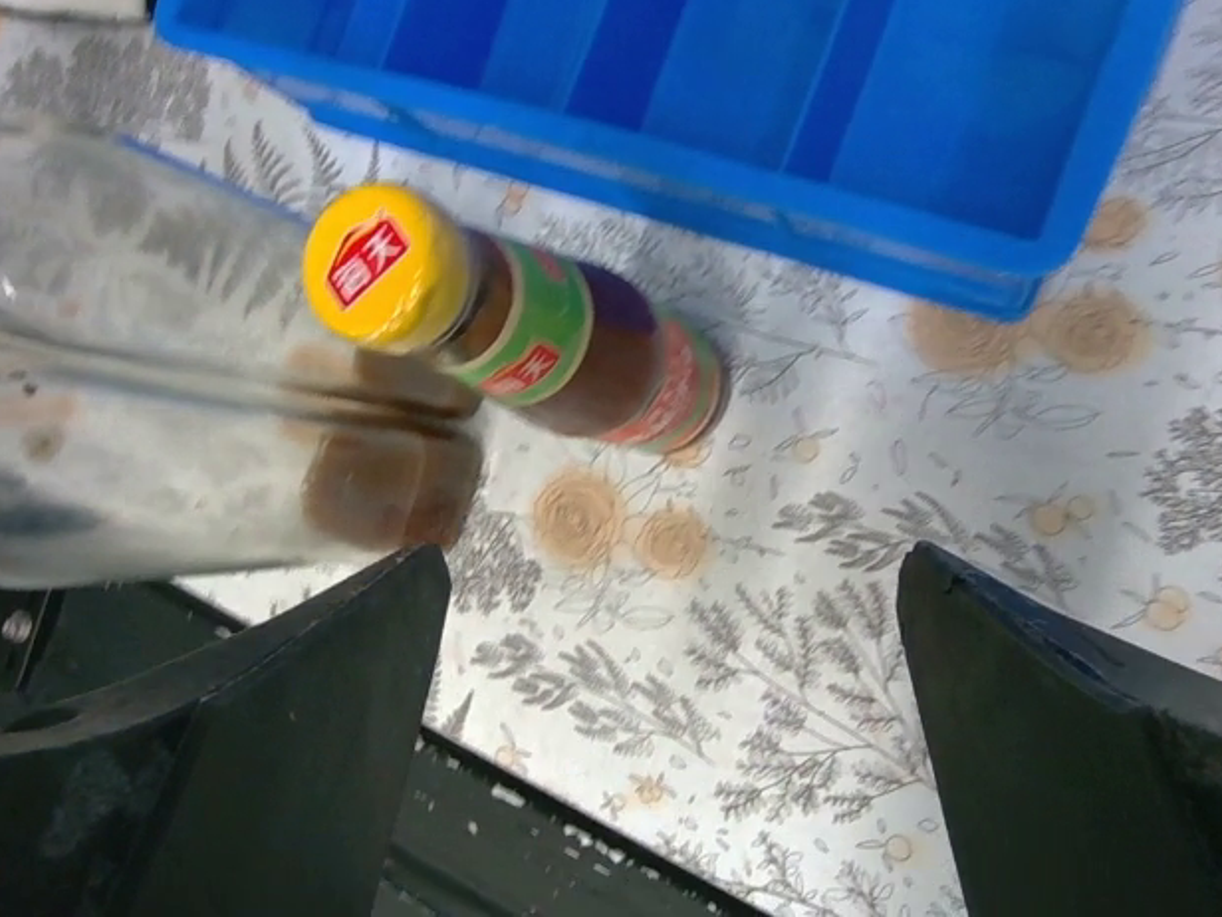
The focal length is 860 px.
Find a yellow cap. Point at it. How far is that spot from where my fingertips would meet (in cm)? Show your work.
Where the fingertips would meet: pixel (668, 556), depth ≈ 14.9 cm
Yellow cap: pixel (387, 261), depth ≈ 16.4 cm
Forward = object depth - fingertip depth = 16.4 - 14.9 = 1.5 cm
Right of the fingertips ≈ -5.4 cm
Down from the fingertips ≈ -5.5 cm
Distance = √(forward² + right² + down²) = √(1.5² + (-5.4)² + (-5.5)²) = 7.9 cm
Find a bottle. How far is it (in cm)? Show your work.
Pixel: (544, 332)
Edges: (484, 393), (546, 252)
Size in the image = √((546 - 484)² + (393 - 252)²) = 154 px
Physical size ≈ 3.7 cm
Distance = focal length · physical size / size in the image = 860 · 3.7 / 154 = 20.7 cm
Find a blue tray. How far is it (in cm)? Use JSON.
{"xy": [854, 114], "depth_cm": 32.6}
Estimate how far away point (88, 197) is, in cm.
19.4
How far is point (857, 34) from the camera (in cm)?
32.0
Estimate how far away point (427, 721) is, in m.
0.37
